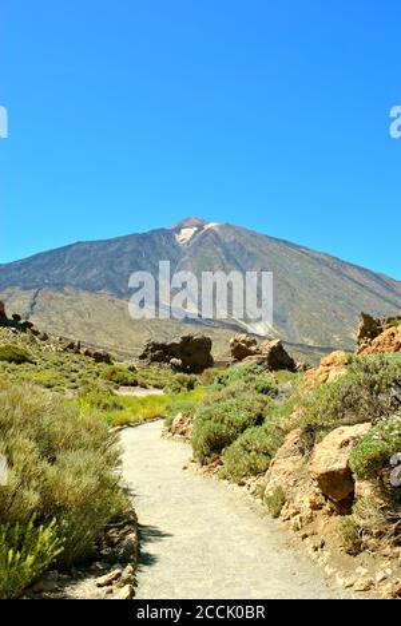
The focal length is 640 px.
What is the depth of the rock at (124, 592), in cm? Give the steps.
Edge pixels: (115, 595), (134, 594)
Physical size ≈ 18.1 cm
Apparent size = √((134 - 115)² + (595 - 594)²) = 19 px
Distance = focal length × physical size / apparent size = 640 × 18.1 / 19 = 609.7 cm
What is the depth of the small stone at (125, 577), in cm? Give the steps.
Edge pixels: (130, 564), (120, 586)
Physical size ≈ 24.5 cm
Apparent size = √((130 - 120)² + (586 - 564)²) = 24 px
Distance = focal length × physical size / apparent size = 640 × 24.5 / 24 = 653.3 cm
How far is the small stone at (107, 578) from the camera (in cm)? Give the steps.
Edge pixels: (96, 585), (122, 572)
Physical size ≈ 28.8 cm
Apparent size = √((122 - 96)² + (585 - 572)²) = 29 px
Distance = focal length × physical size / apparent size = 640 × 28.8 / 29 = 635.6 cm
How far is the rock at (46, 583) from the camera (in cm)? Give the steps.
Edge pixels: (32, 587), (58, 587)
Physical size ≈ 23.9 cm
Apparent size = 58 - 32 = 26 px
Distance = focal length × physical size / apparent size = 640 × 23.9 / 26 = 588.3 cm
